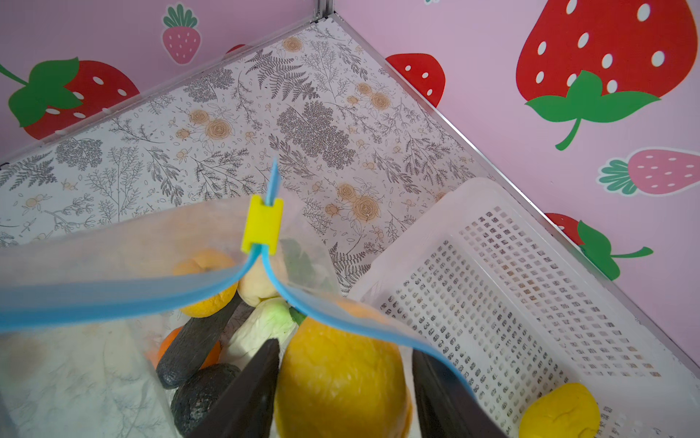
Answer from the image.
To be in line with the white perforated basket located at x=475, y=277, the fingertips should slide 20.8 centimetres to the right.
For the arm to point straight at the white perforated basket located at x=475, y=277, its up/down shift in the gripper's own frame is 17.4 centimetres down.
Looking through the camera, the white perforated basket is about 39.0 centimetres away.
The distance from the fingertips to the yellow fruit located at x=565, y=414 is 38.1 centimetres.
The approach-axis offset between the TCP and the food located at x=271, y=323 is 12.3 centimetres.
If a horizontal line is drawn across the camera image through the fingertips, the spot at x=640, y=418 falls below it.
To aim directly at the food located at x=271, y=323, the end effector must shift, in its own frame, down.
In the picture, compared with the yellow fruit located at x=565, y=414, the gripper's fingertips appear higher.
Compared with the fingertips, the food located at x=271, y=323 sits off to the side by 7.8 centimetres to the left.
